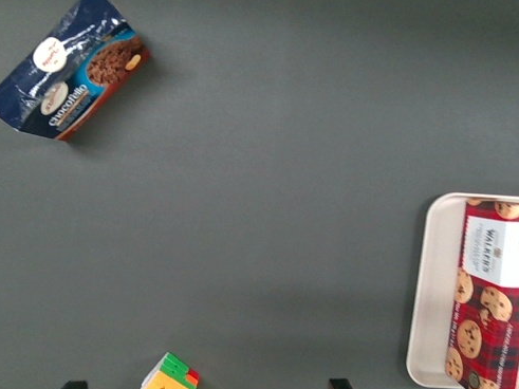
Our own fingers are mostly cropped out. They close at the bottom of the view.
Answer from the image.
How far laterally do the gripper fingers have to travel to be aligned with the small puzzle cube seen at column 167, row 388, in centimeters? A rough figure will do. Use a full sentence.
The lateral move that lines the hand up with the small puzzle cube seen at column 167, row 388 is 7 centimeters left.

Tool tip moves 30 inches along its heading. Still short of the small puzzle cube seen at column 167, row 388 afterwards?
no

